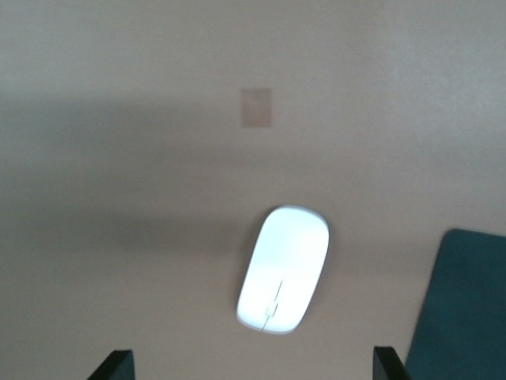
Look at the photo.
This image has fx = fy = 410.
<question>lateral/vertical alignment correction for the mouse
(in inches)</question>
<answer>Move 0.7 inches to the right and 0.3 inches up to align with the mouse.</answer>
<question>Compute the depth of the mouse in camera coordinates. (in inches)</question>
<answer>13.3 inches.</answer>
